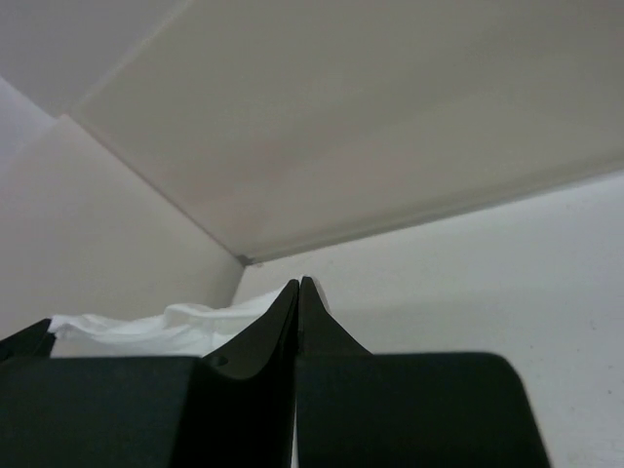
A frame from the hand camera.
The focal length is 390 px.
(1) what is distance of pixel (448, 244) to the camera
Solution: 699 millimetres
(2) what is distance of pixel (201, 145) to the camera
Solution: 775 millimetres
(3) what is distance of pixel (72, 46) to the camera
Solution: 666 millimetres
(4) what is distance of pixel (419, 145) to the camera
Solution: 651 millimetres
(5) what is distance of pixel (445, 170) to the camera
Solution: 681 millimetres
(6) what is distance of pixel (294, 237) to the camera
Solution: 960 millimetres
